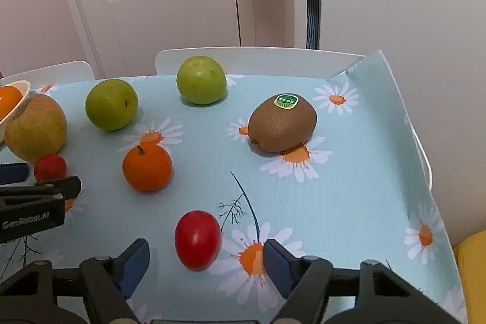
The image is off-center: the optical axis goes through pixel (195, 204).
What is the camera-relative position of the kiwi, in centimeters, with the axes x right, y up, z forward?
(6.4, 4.5, 21.0)

